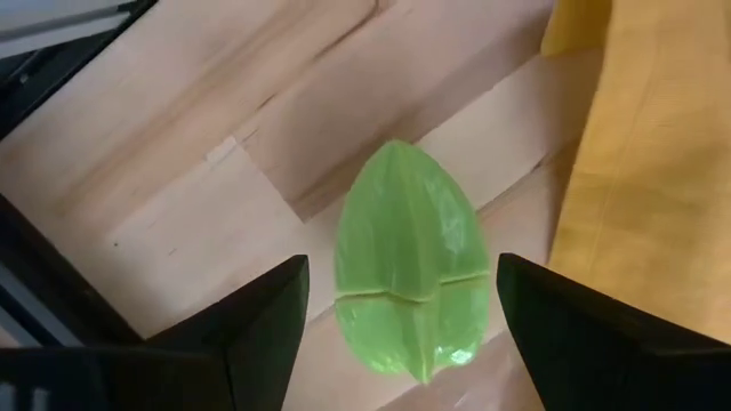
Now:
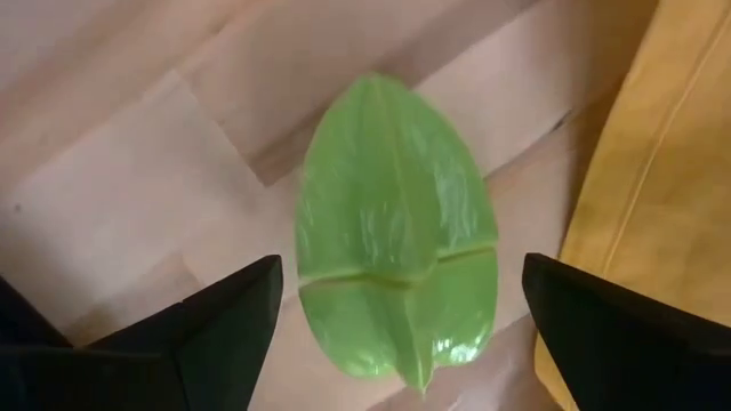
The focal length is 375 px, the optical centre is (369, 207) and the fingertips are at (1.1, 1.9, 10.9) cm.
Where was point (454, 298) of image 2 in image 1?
[452, 309]
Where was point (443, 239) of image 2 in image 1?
[445, 267]
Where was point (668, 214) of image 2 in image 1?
[628, 236]
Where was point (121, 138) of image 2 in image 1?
[192, 189]
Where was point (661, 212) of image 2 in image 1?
[623, 235]
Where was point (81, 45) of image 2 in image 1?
[163, 120]
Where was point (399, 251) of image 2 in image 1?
[412, 276]
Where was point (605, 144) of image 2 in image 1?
[574, 182]
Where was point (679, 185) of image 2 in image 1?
[634, 214]
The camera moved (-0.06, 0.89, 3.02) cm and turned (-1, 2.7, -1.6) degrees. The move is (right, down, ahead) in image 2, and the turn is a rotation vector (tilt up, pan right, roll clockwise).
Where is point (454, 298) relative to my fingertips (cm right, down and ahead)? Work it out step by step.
Match in image 1: (452, 309)
Lens distortion: small
Corrected for the turn = (452, 309) rotated by (1, -2.7, 1.6) degrees = (431, 303)
Shift in x = 431 - 454 = -23 px
Pixels from centre = 431 - 369 = 62 px
Depth = (focal length * move right - pixels from centre * move ahead) / shift = (375 * (-0.06) - 62 * 3.02) / (-23) = (-22.5 - 187.24) / (-23) = -209.74 / (-23) = 9.1 cm
Right of the camera = (x - centre x) * depth / focal length = (454 - 369) * 9.1 / 375 = 2.1 cm
Down from the camera = (y - centre y) * depth / focal length = (298 - 207) * 9.1 / 375 = 2.2 cm
From the fingertips = (right, down, depth) - fingertips = (2.1, 2.2, 9.1) - (1.1, 1.9, 10.9) = (1.0, 0.3, -1.8) cm
Would the fingertips close on that exact spot? yes
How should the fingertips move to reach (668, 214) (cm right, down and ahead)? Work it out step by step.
Match in image 1: (628, 236)
Lens distortion: small
Corrected for the turn = (628, 236) rotated by (1, -2.7, 1.6) degrees = (602, 235)
Shift in x = 602 - 668 = -66 px
Pixels from centre = 602 - 369 = 233 px
Depth = (focal length * move right - pixels from centre * move ahead) / shift = (375 * (-0.06) - 233 * 3.02) / (-66) = (-22.5 - 703.66) / (-66) = -726.16 / (-66) = 11.0 cm
Right of the camera = (x - centre x) * depth / focal length = (668 - 369) * 11.0 / 375 = 8.8 cm
Down from the camera = (y - centre y) * depth / focal length = (214 - 207) * 11.0 / 375 = 0.2 cm
From the fingertips = (right, down, depth) - fingertips = (8.8, 0.2, 11.0) - (1.1, 1.9, 10.9) = (7.7, -1.7, 0.1) cm
Would the fingertips close on that exact spot? no
